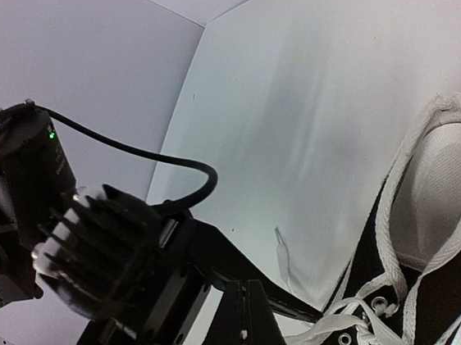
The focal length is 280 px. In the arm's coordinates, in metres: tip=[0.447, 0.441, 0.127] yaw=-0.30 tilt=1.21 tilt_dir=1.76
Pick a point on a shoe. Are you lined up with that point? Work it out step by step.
Shoe: pixel (439, 220)
Going straight down, the gripper lands at: (351, 284)
Gap right in the picture ≈ 0.050 m
Gap up in the picture ≈ 0.026 m
Picture right, in the arm's axes = (cos(yaw), sin(yaw)) = (cos(-0.30), sin(-0.30)) = (0.955, -0.296)
Picture up, in the arm's axes = (-sin(yaw), cos(yaw)) = (0.296, 0.955)
Move = gap right × picture right + gap up × picture up = 0.050 × (0.955, -0.296) + 0.026 × (0.296, 0.955) = (0.055, 0.010) m
New position = tip + move = (0.447, 0.441) + (0.055, 0.010) = (0.502, 0.451) m
Distance to move = √(0.055² + 0.010²) = 0.056 m
Lined up (within 0.02 m)? 0.056 ≥ 0.02, so no
